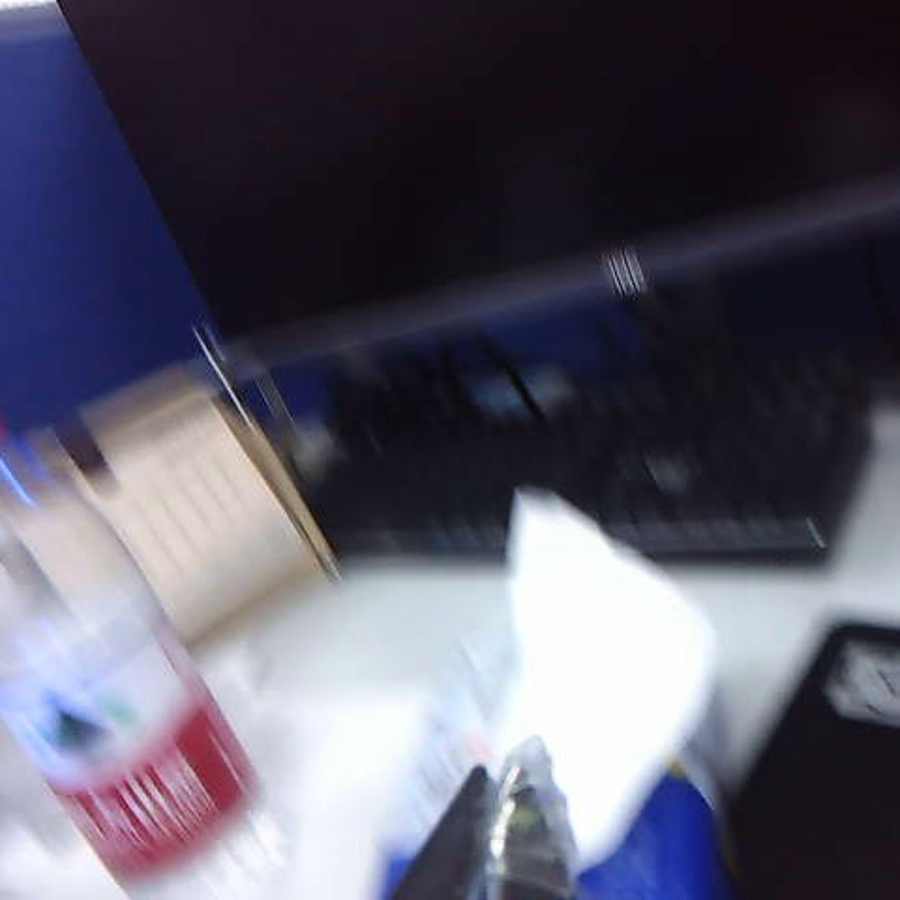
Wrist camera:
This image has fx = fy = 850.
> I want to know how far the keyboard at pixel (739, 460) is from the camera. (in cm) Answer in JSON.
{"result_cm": 45.1}
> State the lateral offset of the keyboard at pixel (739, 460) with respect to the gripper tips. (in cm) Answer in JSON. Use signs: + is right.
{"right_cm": 8.8}
